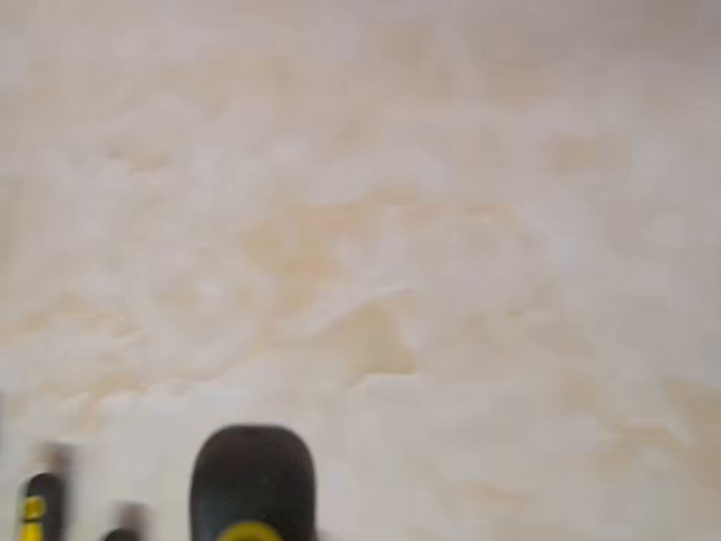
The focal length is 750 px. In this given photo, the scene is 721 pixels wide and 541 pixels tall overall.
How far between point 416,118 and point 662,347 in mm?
119

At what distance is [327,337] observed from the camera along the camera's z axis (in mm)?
299

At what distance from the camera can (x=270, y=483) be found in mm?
85

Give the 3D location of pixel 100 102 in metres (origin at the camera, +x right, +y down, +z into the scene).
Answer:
(-0.125, -0.075, 0.342)

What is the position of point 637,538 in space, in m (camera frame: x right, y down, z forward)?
(0.088, 0.082, 0.266)

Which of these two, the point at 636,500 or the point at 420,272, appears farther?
the point at 420,272

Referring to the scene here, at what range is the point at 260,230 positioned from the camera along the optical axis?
31.3 cm

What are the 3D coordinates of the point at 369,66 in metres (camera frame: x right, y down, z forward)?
(0.002, -0.080, 0.320)

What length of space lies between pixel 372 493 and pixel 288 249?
0.10 m

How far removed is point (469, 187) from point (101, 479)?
18.6 cm

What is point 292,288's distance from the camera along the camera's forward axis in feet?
1.00

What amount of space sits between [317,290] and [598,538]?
127mm

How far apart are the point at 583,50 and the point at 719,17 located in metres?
0.05

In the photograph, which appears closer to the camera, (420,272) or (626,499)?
(626,499)

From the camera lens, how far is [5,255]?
13.14 inches

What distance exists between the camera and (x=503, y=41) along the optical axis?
311 millimetres

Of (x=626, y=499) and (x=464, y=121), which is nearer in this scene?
(x=626, y=499)

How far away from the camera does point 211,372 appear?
305 mm

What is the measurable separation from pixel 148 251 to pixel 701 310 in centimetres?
21.2

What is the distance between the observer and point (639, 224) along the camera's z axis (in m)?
0.29

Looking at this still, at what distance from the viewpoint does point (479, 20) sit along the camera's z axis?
0.32 meters
